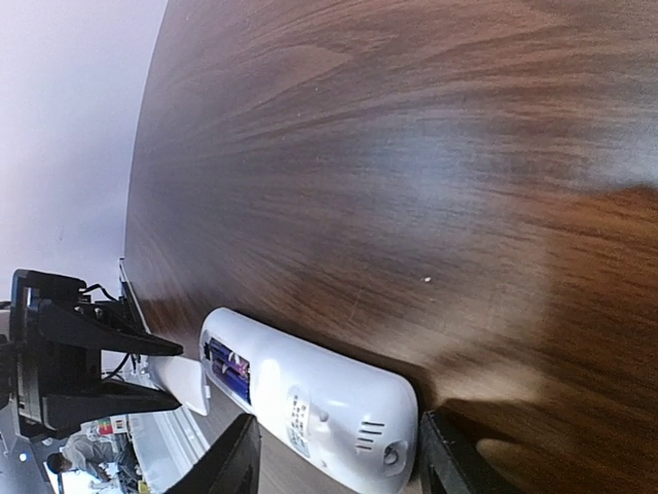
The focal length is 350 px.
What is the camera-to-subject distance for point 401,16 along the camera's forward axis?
0.342 ft

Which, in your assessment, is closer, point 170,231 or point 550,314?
point 550,314

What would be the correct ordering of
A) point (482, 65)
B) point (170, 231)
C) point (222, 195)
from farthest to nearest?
1. point (170, 231)
2. point (222, 195)
3. point (482, 65)

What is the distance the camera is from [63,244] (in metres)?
0.579

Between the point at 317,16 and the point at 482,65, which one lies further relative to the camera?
the point at 317,16

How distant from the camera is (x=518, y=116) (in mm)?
76

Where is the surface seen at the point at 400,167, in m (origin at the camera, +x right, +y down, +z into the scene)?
(0.021, -0.024, 0.106)

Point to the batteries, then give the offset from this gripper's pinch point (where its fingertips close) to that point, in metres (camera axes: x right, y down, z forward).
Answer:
(228, 371), offset (-0.048, 0.002, 0.052)

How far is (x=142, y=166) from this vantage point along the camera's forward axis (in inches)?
18.90

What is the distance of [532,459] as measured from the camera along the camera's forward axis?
0.224ft

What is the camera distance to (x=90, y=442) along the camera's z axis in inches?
92.71

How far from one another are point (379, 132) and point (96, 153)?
69.2cm

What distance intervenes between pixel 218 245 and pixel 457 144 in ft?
0.545

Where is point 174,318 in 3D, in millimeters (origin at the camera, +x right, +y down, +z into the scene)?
(-151, 70, 302)

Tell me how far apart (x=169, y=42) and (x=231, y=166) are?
1.311ft

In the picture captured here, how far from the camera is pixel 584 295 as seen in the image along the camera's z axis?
0.064 metres

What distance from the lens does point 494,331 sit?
8.1 centimetres

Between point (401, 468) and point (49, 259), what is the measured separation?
78.8 centimetres
